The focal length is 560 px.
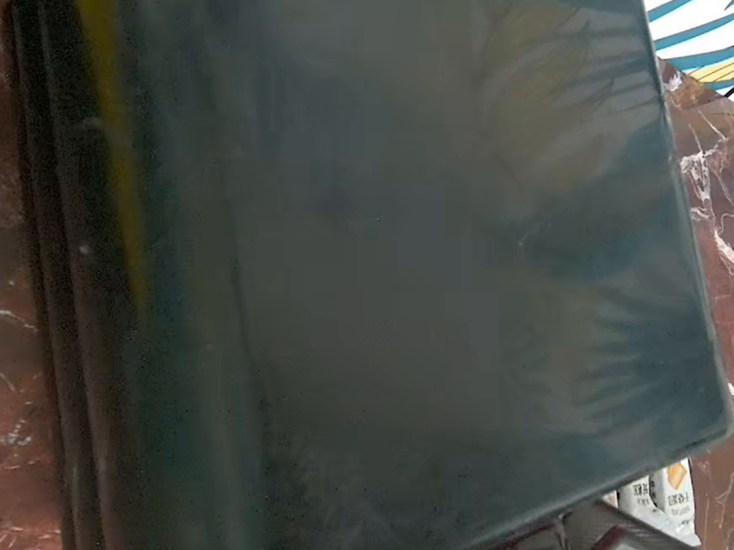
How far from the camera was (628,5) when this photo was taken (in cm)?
19.6

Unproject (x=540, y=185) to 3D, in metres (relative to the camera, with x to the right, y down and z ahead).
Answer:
(0.048, -0.022, 0.154)

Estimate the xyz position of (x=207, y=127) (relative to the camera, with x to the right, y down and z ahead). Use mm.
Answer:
(-31, -26, 118)

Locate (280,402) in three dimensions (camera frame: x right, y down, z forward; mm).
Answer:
(-16, 24, 110)

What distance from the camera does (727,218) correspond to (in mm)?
611

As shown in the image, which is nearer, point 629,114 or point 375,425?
point 375,425

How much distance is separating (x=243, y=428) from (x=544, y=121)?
0.114m

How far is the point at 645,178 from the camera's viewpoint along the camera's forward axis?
7.05 inches

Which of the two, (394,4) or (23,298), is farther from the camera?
(23,298)

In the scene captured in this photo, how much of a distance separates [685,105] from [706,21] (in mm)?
80

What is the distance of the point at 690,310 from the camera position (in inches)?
6.84

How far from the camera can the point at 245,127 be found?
0.394 ft

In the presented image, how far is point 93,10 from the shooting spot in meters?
0.122

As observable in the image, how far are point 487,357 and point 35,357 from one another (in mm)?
197

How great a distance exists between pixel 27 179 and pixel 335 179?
156 mm

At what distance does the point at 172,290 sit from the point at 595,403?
107 millimetres

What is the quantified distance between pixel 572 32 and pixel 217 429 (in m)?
0.151

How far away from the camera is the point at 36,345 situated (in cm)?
24.2

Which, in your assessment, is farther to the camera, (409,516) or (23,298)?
(23,298)

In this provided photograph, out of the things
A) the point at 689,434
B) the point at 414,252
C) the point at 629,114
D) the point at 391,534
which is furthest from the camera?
the point at 629,114

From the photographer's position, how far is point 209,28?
0.399ft

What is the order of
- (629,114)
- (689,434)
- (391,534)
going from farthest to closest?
(629,114)
(689,434)
(391,534)

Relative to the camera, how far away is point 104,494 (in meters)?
0.110
